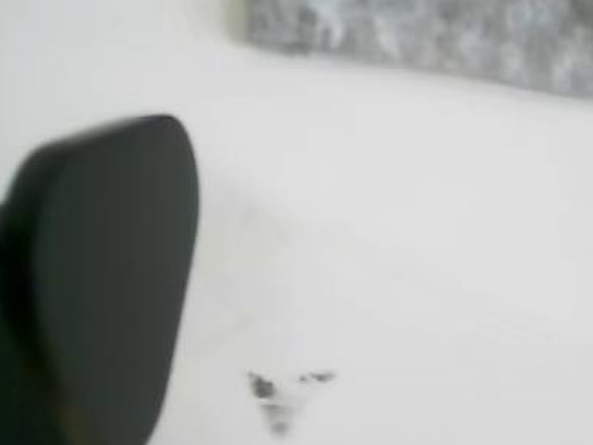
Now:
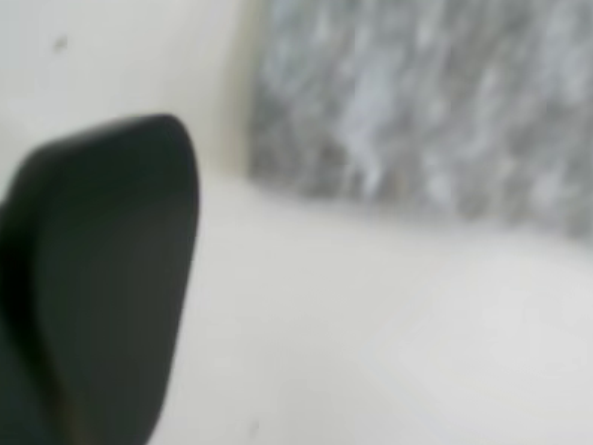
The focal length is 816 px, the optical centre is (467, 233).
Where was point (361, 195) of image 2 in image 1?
[329, 46]
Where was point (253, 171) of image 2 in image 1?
[250, 31]
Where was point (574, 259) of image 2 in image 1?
[493, 91]
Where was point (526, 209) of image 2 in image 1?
[452, 54]
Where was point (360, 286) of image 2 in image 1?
[330, 112]
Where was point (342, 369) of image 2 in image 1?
[317, 168]
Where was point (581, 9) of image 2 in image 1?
out of view
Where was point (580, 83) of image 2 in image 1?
out of view
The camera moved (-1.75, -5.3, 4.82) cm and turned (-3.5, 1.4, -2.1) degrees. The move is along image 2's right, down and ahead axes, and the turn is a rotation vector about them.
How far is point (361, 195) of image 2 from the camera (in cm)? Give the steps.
Same point in image 1: (329, 46)
Lens distortion: small
Without the rotation = (329, 46) rotated by (3.5, -1.4, 2.1) degrees = (314, -14)
Disparity in y = -14 - 195 = -209 px
Pixels from centre = -14 - 233 = -247 px
Depth = (focal length · move down - pixels from centre · move ahead) / disparity = (816 · (-5.3) - (-247) · 4.82) / (-209) = (-4324.8 - (-1190.54)) / (-209) = -3134.26 / (-209) = 15.0 cm
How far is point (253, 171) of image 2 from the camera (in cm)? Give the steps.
Same point in image 1: (250, 31)
Lens distortion: small
Without the rotation = (250, 31) rotated by (3.5, -1.4, 2.1) degrees = (233, -33)
Disparity in y = -33 - 171 = -204 px
Pixels from centre = -33 - 233 = -266 px
Depth = (focal length · move down - pixels from centre · move ahead) / disparity = (816 · (-5.3) - (-266) · 4.82) / (-204) = (-4324.8 - (-1282.12)) / (-204) = -3042.68 / (-204) = 14.9 cm
